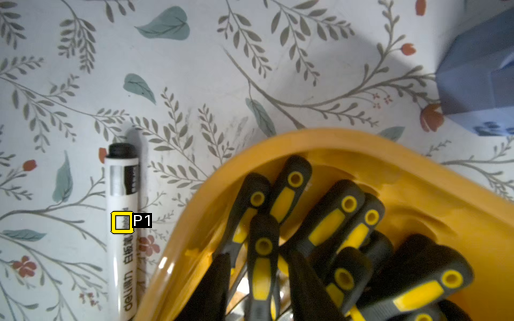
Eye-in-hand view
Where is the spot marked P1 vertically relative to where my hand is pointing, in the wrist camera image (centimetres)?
Up 0.9 cm
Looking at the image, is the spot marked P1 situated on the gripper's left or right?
Left
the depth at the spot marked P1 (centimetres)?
Around 10.7 cm
